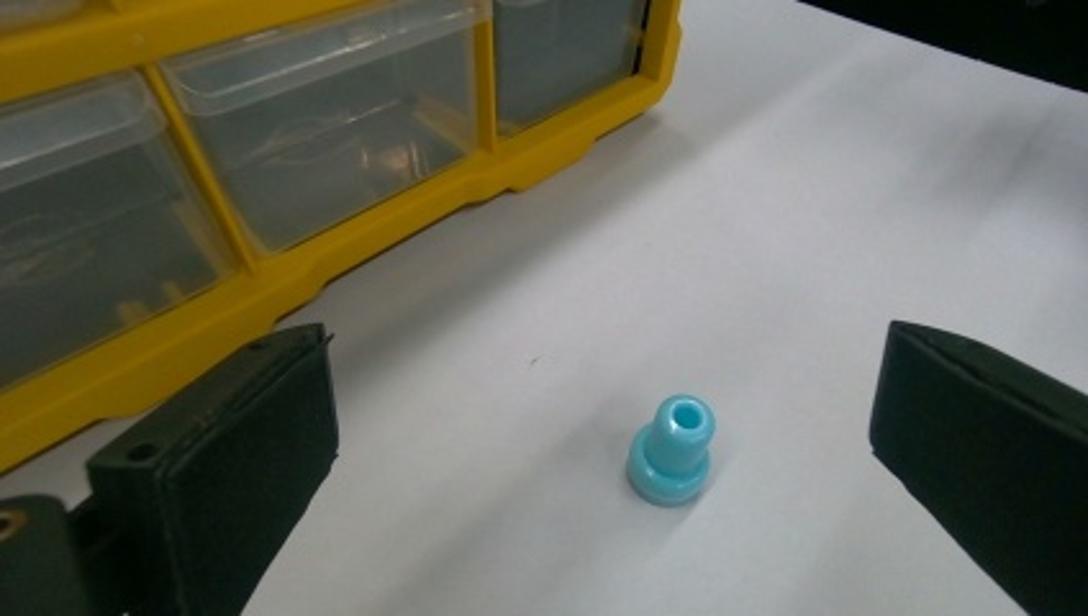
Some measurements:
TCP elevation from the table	9 cm
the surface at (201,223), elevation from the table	5 cm
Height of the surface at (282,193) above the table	5 cm
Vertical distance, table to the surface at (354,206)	3 cm
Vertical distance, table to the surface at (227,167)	7 cm
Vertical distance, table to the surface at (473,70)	7 cm
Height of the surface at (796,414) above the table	0 cm
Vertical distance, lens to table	18 cm
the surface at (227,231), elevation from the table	5 cm
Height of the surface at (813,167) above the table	0 cm
